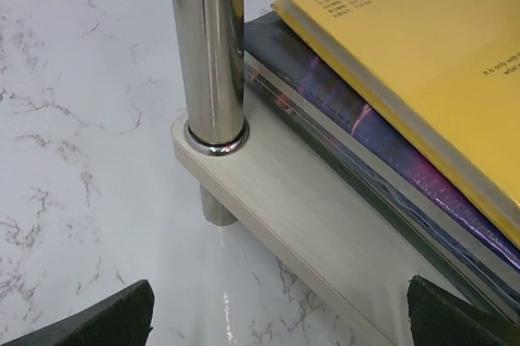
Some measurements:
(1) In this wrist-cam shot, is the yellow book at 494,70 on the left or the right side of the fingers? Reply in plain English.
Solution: Easy: right.
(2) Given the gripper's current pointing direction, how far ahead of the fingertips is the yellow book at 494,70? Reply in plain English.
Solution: 6.9 centimetres in the pointing direction.
